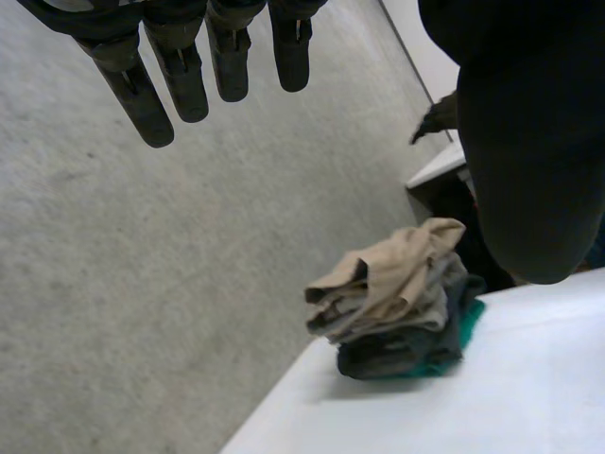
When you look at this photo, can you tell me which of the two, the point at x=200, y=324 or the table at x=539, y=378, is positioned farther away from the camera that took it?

the point at x=200, y=324

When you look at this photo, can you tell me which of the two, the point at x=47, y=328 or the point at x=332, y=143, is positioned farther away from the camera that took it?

the point at x=332, y=143

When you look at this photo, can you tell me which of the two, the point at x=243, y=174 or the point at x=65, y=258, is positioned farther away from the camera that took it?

the point at x=243, y=174

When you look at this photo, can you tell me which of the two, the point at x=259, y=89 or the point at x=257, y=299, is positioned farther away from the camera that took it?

the point at x=259, y=89

